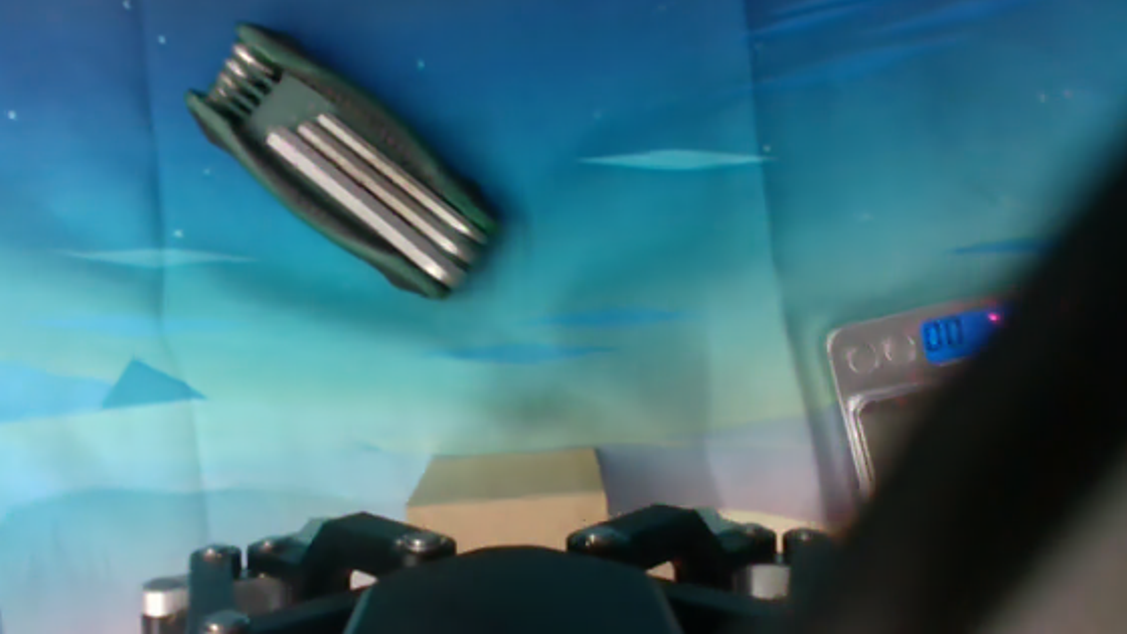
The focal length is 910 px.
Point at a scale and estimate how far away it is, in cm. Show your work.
Position in the image: (894, 353)
Edge pixels: (840, 328), (931, 397)
Size in pixels = sqrt((931 - 840)^2 + (397 - 328)^2) = 114 px
Real size ≈ 3.7 cm
Depth = focal length * real size / size in pixels = 910 * 3.7 / 114 = 29.5 cm
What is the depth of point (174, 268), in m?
0.322
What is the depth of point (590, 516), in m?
0.260
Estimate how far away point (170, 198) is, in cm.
32.2
